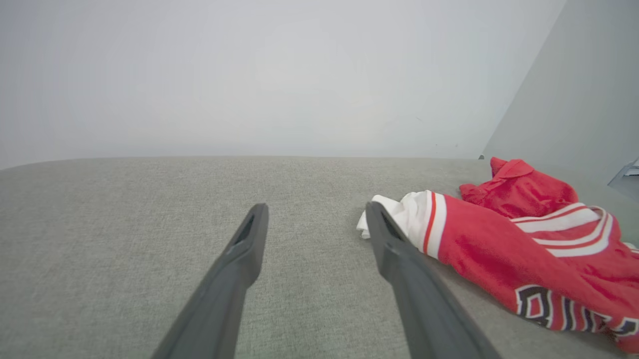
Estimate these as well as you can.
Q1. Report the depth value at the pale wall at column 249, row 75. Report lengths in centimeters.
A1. 44.2 centimeters

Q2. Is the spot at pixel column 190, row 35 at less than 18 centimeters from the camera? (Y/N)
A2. N

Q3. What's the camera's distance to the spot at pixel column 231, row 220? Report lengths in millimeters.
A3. 246 millimeters

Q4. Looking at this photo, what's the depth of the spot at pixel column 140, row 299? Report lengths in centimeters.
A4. 17.4 centimeters

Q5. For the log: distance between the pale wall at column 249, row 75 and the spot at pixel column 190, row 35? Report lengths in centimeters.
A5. 10.7 centimeters

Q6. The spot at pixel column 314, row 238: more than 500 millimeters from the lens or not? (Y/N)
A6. N

